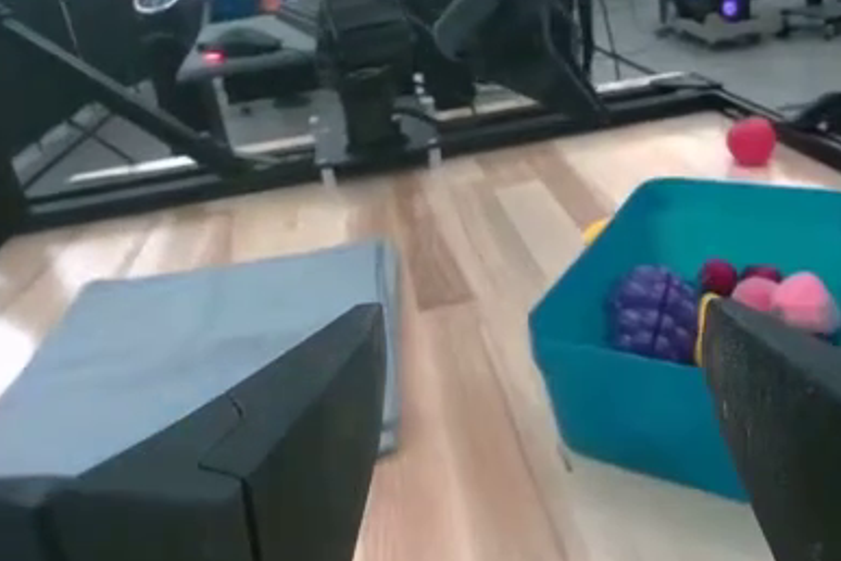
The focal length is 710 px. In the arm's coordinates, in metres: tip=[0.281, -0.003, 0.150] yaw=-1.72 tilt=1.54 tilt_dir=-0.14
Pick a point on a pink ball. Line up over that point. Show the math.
Pink ball: pixel (802, 301)
Spot straight below the gripper: below the picture
Error right in the picture ≈ 0.139 m
Error up in the picture ≈ 0.208 m
Picture right, in the arm's axes = (cos(yaw), sin(yaw)) = (cos(-1.72), sin(-1.72)) = (-0.149, -0.989)
Picture up, in the arm's axes = (-sin(yaw), cos(yaw)) = (0.989, -0.149)
Move = error right × picture right + error up × picture up = 0.139 × (-0.149, -0.989) + 0.208 × (0.989, -0.149) = (0.185, -0.168) m
Goal = tip + move = (0.281, -0.003) + (0.185, -0.168) = (0.466, -0.171) m
Distance to move = √(0.185² + (-0.168)²) = 0.250 m
Lined up to begin with (within 0.02 m)? 0.250 ≥ 0.02, so no
